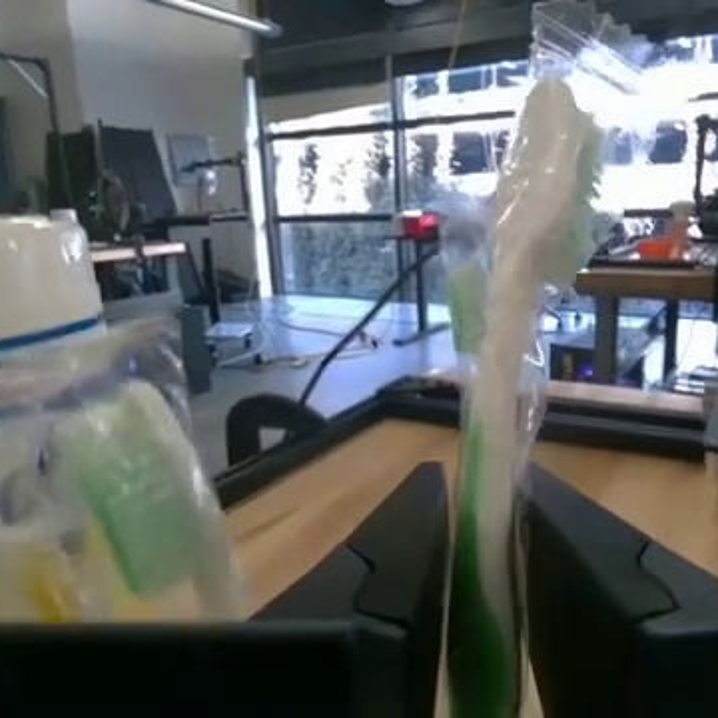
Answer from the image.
Prompt: In the wrist camera image, what side-to-side and up-down translation aligns the tool tip with the wrapped green brush located at (x=501, y=379)? A rough figure will do.
Response: 0 cm to the right, then 2 cm up

